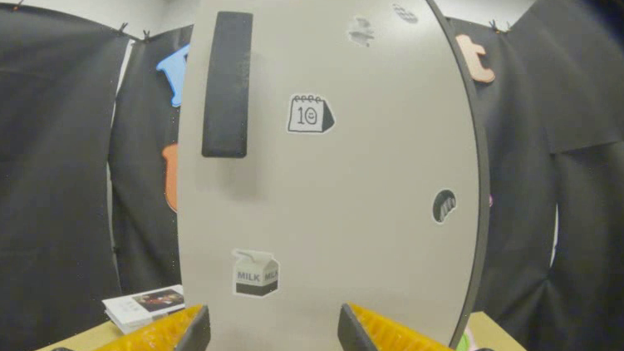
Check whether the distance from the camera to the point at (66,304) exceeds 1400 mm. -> no
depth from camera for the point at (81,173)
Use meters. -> 0.786 m
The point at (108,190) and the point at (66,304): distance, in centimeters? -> 62.3 cm
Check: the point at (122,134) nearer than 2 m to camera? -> yes
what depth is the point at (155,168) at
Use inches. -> 33.9 in
